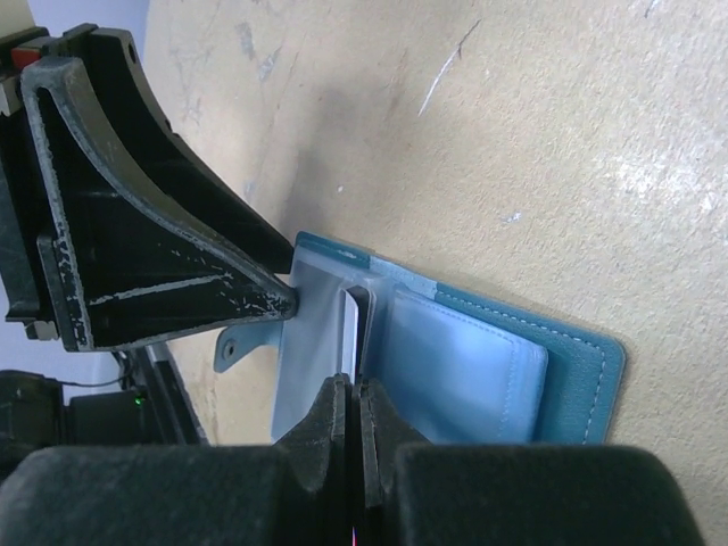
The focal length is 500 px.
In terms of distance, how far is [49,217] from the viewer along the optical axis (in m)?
0.16

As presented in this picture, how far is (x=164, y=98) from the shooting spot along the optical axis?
0.45m

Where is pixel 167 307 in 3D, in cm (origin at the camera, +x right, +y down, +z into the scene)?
(-7.8, 1.4, 19.5)

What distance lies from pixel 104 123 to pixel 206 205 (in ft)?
0.22

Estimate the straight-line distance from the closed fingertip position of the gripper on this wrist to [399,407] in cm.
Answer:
3.0

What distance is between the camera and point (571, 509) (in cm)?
3.1

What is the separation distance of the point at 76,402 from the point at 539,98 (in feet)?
1.40

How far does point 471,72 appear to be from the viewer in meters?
0.16

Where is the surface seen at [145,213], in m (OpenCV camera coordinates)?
(-0.073, -0.020, 0.164)

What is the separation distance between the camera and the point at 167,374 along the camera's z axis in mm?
428

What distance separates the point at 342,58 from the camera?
21.5 centimetres

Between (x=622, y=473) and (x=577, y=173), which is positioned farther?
(x=577, y=173)

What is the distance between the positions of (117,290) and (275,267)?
0.08 m

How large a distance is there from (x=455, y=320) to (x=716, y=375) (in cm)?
6.7

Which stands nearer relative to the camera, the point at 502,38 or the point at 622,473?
the point at 622,473

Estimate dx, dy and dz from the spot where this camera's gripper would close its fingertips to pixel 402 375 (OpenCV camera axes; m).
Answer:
(0.016, -0.003, 0.022)

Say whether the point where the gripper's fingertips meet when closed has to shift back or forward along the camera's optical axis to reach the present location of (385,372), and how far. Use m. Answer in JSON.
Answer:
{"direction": "forward", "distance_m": 0.030}

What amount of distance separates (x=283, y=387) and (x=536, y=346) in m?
0.14

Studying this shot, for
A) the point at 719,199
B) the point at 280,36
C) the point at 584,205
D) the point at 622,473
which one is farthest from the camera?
the point at 280,36

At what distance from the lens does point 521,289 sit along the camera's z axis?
0.458 ft

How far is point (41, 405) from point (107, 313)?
0.848 feet

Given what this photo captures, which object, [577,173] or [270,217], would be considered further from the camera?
[270,217]

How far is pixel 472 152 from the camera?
15.5cm

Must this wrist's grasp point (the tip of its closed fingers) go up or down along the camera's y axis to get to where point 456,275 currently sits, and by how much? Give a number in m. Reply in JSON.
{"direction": "up", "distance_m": 0.037}

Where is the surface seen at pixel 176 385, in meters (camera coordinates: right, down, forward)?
(-0.158, 0.094, 0.412)

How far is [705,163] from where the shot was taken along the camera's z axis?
0.10 metres

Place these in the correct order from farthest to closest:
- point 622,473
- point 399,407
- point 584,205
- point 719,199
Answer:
point 399,407 → point 584,205 → point 719,199 → point 622,473
